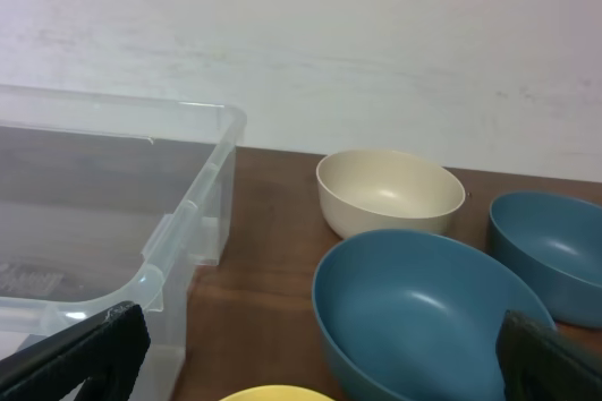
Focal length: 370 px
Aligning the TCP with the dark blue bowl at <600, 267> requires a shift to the right.
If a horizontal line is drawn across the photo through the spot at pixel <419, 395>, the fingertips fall above it.
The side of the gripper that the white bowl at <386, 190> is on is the right.
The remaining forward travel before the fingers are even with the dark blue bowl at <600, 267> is 262 millimetres.
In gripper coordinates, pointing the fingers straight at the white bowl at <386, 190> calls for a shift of 90 millimetres to the right and 118 millimetres down.
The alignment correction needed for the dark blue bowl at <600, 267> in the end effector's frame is 307 millimetres to the right and 158 millimetres down.
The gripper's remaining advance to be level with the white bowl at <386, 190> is 380 millimetres.
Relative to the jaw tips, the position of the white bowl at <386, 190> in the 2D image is higher.
